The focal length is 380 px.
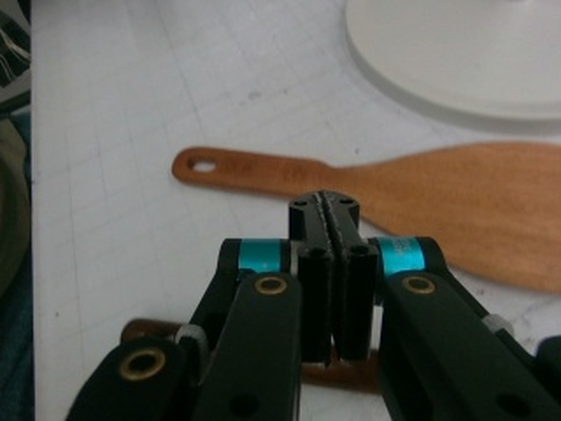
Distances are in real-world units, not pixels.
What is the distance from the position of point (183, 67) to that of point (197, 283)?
17.2 centimetres

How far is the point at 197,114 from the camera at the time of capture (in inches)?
10.01

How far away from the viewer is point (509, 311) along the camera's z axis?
155 mm

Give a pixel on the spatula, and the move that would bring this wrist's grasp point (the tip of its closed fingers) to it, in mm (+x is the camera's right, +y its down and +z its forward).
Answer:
[454,206], offset (71, -8, 63)

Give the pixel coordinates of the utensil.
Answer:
[146,332]

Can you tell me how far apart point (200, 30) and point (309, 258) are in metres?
0.283

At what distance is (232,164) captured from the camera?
214mm

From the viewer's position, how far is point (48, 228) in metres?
0.235

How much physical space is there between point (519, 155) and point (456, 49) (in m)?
0.078

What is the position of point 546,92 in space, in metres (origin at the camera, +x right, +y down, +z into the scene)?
(0.134, -0.060, 0.190)

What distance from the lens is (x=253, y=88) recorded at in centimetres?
25.5

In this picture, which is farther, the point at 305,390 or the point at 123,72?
the point at 123,72

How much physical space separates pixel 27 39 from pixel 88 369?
5.765 ft

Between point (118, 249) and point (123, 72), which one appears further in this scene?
point (123, 72)

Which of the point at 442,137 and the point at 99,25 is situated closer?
the point at 442,137

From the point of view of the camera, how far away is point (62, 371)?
0.187 metres

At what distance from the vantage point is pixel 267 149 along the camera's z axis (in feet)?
0.742

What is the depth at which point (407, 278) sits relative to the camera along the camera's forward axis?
0.225 feet

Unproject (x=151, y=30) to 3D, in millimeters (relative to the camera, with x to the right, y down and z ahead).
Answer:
(-108, -151, 318)
